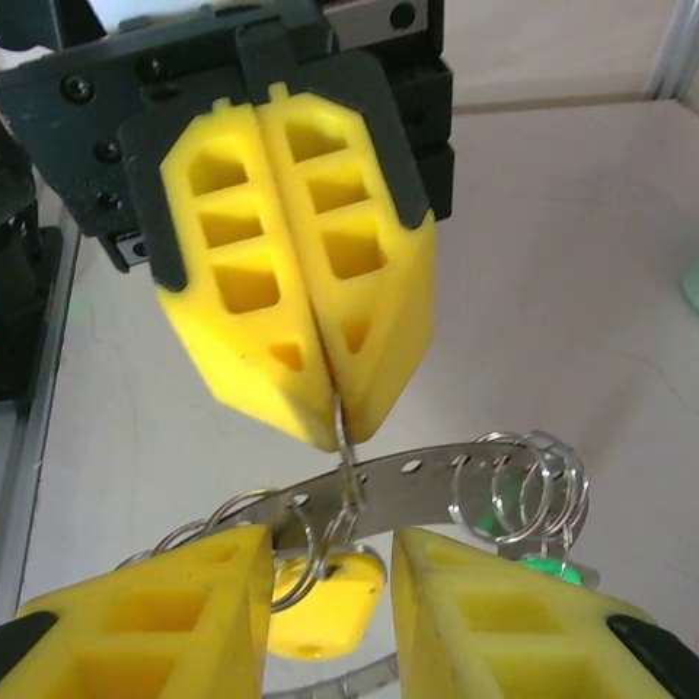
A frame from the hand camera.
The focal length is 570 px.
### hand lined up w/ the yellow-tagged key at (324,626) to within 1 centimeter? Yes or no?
No

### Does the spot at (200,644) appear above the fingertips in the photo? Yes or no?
No

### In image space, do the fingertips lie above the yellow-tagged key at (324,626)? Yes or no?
Yes

